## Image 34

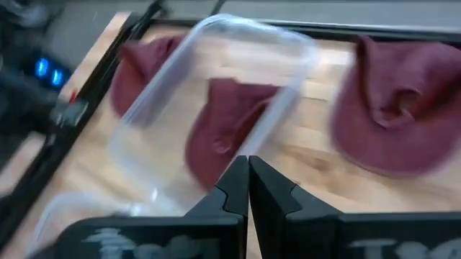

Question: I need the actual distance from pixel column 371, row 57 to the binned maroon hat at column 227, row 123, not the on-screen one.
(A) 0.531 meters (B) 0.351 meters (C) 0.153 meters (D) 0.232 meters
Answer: (D) 0.232 meters

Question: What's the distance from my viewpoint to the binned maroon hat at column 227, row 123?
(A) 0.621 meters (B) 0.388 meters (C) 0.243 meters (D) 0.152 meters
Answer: (B) 0.388 meters

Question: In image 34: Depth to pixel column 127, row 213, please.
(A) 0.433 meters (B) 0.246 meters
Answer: (A) 0.433 meters

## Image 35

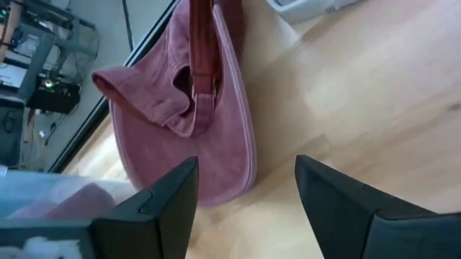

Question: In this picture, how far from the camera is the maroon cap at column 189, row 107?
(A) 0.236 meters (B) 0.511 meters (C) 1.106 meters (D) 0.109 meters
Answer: (A) 0.236 meters

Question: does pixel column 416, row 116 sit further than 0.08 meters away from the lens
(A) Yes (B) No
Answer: (A) Yes

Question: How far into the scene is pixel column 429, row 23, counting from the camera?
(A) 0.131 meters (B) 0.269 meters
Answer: (A) 0.131 meters

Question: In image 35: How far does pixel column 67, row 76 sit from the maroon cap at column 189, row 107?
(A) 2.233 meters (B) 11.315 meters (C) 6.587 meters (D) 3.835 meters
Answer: (D) 3.835 meters

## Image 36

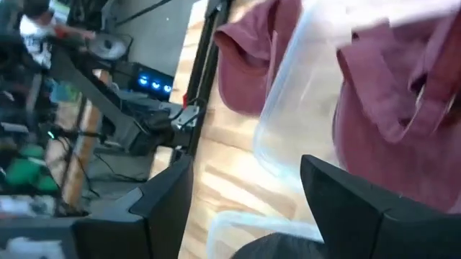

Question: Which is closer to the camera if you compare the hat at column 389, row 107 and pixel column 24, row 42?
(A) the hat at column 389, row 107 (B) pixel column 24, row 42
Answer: (A) the hat at column 389, row 107

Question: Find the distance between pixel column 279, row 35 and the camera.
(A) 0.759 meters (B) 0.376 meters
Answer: (B) 0.376 meters

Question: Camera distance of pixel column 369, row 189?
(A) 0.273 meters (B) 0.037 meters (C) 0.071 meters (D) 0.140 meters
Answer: (C) 0.071 meters

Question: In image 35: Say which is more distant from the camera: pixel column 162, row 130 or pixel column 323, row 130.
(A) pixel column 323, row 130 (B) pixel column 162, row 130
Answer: (B) pixel column 162, row 130

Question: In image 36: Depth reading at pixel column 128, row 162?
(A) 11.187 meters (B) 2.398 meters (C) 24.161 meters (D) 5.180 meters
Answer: (B) 2.398 meters

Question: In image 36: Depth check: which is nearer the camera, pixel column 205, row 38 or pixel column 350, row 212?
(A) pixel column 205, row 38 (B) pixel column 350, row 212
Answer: (B) pixel column 350, row 212

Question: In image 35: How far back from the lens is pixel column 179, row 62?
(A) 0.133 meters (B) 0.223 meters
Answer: (B) 0.223 meters

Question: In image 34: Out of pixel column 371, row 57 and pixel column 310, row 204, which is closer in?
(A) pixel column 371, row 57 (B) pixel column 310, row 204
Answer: (B) pixel column 310, row 204

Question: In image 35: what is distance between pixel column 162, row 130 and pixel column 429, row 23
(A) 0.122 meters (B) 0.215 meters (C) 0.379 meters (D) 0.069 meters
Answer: (B) 0.215 meters

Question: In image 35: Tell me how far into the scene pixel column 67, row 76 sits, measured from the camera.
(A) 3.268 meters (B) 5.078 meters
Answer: (A) 3.268 meters

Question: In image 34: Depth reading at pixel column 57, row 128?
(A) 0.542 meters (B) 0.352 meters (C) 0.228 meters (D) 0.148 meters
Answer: (A) 0.542 meters

